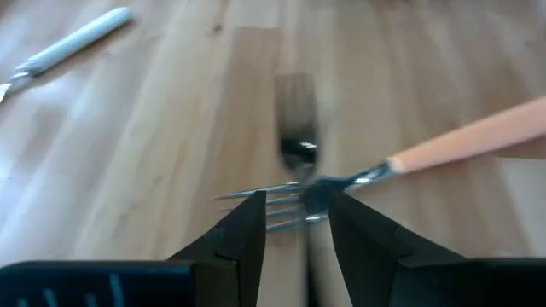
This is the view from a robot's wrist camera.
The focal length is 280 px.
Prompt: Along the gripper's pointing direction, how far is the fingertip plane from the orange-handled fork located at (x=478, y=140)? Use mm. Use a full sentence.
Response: Along the gripper's pointing direction, the orange-handled fork located at (x=478, y=140) lies ahead of the fingertips by 41 millimeters.

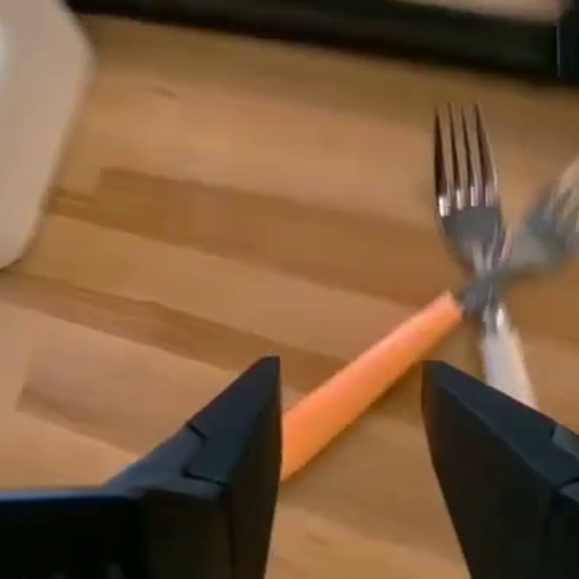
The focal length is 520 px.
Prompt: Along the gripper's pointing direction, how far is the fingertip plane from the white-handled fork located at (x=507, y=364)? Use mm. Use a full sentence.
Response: Along the gripper's pointing direction, the white-handled fork located at (x=507, y=364) lies ahead of the fingertips by 76 millimeters.

